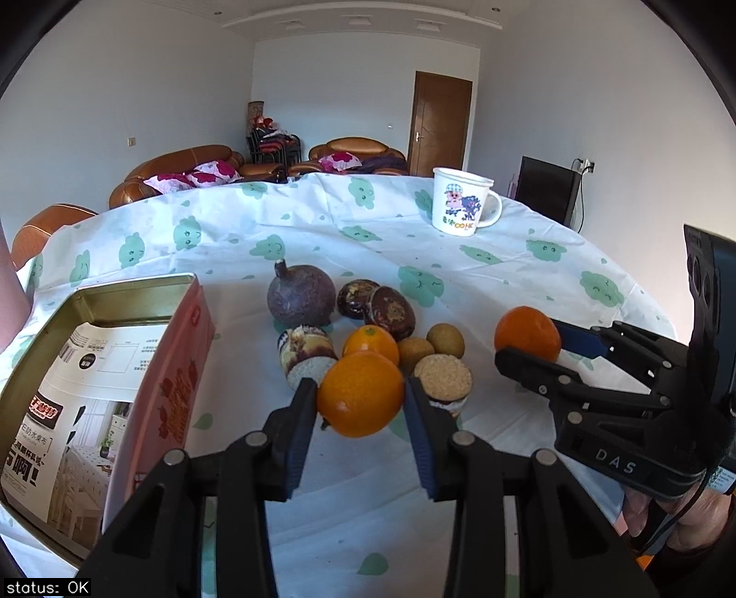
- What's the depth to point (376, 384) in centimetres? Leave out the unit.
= 10.9
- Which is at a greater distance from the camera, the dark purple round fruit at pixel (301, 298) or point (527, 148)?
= point (527, 148)
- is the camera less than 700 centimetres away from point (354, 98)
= Yes
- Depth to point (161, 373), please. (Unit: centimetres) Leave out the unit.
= 11.4
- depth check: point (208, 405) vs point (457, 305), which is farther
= point (457, 305)
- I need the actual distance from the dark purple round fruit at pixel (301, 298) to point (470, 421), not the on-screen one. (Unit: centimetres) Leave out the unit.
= 13.3
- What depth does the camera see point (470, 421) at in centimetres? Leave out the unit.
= 15.1
